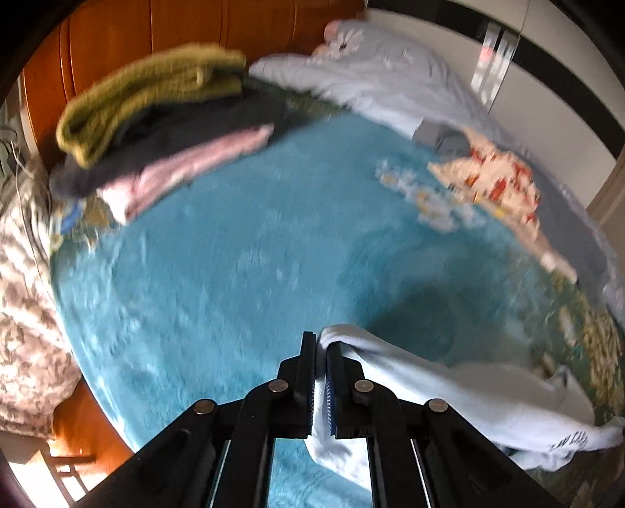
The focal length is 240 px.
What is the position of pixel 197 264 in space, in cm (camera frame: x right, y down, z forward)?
(-12.4, -1.1, 22.9)

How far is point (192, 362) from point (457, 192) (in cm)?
49.2

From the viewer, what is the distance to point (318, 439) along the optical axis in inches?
5.80

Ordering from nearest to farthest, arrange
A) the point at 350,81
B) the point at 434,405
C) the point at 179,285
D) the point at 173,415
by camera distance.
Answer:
the point at 434,405 < the point at 173,415 < the point at 179,285 < the point at 350,81

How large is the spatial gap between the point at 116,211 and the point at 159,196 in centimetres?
6.7

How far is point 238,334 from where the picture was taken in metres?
0.20

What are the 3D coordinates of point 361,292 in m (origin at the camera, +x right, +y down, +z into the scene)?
(0.045, 0.018, 0.239)

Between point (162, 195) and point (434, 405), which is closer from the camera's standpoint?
point (434, 405)

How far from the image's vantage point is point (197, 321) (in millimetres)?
198

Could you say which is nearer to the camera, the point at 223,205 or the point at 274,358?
the point at 274,358

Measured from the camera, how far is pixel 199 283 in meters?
0.22

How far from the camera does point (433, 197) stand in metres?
0.37

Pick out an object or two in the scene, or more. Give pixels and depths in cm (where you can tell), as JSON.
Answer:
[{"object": "red-patterned garment", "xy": [495, 179], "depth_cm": 38.5}, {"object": "orange headboard", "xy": [117, 43]}, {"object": "blanket", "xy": [234, 273], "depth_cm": 23.0}, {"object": "pale blue garment", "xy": [461, 386]}]

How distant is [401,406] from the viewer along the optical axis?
7.1 cm

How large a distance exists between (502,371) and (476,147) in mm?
501

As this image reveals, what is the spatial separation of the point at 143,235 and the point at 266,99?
288 mm

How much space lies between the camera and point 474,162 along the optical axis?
0.41 m

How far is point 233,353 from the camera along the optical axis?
18.9 cm
